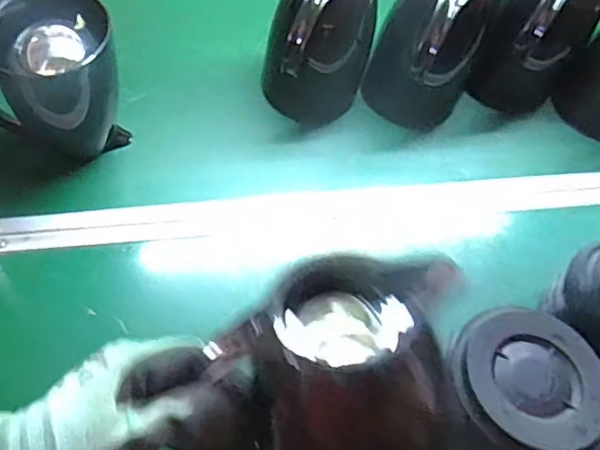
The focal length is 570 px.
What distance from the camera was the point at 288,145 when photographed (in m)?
0.763

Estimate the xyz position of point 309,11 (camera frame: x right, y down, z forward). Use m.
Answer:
(0.008, -0.224, 0.590)

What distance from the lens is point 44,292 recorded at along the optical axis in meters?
0.606

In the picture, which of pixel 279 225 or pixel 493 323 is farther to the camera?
pixel 279 225

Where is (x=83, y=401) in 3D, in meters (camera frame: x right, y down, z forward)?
(-0.115, 0.093, 0.297)

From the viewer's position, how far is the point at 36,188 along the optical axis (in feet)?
2.325

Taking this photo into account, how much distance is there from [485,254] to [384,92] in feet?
0.768

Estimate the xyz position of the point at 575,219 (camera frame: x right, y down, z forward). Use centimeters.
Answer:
(33.5, -1.1, 78.3)

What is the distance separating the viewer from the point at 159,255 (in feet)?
2.110

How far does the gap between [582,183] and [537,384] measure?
1.238ft

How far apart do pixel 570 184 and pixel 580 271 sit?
23.5 cm

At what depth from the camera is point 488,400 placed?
0.506 meters

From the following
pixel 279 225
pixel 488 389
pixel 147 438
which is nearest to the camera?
pixel 147 438

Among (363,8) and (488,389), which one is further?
(363,8)

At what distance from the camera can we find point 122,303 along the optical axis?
62.4cm

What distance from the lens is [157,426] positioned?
0.291 meters

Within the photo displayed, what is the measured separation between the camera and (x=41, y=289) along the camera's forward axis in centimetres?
60.6

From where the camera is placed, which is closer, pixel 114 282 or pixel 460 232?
pixel 114 282

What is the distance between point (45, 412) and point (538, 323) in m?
0.403

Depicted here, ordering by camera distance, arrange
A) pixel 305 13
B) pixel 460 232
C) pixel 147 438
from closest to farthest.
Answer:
pixel 147 438, pixel 305 13, pixel 460 232

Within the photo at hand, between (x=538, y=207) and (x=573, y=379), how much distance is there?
0.316 metres

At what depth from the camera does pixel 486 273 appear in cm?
70.7

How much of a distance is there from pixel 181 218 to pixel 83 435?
388mm
